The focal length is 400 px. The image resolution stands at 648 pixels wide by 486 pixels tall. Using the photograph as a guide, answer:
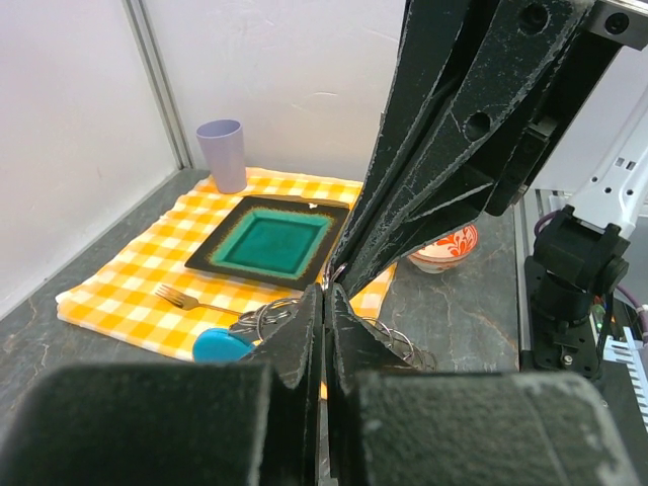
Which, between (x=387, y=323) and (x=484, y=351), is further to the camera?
(x=387, y=323)

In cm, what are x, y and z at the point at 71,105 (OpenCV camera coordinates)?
(-43.6, -23.3, 66.2)

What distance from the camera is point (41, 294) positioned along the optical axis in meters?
0.61

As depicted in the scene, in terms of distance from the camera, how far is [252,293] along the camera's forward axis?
1.883 ft

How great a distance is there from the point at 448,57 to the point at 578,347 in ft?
1.50

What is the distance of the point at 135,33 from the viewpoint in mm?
760

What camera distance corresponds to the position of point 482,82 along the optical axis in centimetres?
12.0

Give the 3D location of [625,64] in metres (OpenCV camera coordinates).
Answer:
(0.443, -0.270, 0.590)

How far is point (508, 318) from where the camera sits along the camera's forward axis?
0.52m

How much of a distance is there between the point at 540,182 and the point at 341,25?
1.505 feet

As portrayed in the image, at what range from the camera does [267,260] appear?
2.025ft

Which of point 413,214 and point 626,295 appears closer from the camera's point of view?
point 413,214

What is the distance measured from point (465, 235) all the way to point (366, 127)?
0.998 ft

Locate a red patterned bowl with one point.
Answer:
(446, 246)

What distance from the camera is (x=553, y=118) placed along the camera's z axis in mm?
150

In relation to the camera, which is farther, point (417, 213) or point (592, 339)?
point (592, 339)

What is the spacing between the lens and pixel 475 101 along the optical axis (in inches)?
4.83

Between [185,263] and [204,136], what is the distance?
0.25 m
